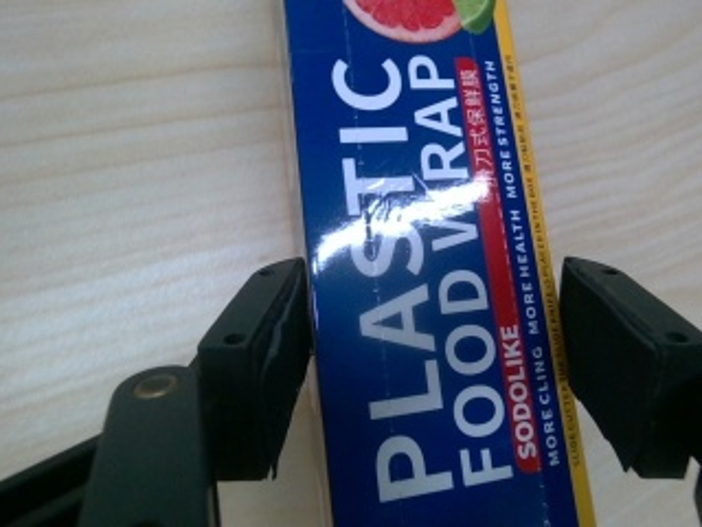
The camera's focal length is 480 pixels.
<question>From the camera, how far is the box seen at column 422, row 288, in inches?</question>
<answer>I'd estimate 3.5 inches.</answer>
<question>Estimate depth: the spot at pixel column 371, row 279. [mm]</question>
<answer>I'd say 88 millimeters.</answer>
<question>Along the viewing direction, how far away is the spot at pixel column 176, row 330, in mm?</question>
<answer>Its depth is about 132 millimeters.</answer>
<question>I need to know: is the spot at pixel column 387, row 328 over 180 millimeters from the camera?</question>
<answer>no</answer>
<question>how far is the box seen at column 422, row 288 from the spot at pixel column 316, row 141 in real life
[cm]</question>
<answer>Best guess: 3.5 centimeters.</answer>
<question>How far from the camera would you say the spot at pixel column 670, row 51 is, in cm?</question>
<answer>Roughly 18.0 centimeters.</answer>
